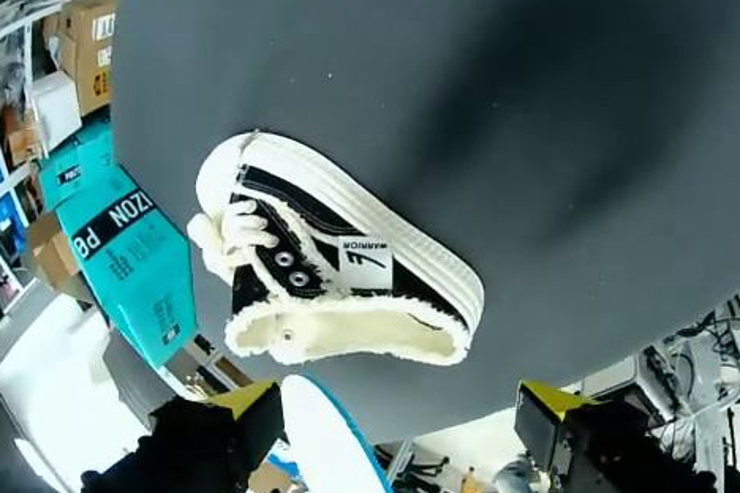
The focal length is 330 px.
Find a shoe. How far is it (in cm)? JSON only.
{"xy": [331, 275], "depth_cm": 19.3}
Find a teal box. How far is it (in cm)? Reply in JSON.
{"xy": [130, 252], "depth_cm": 36.1}
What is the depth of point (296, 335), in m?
0.234
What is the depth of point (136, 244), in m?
0.373
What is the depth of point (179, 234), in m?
0.419
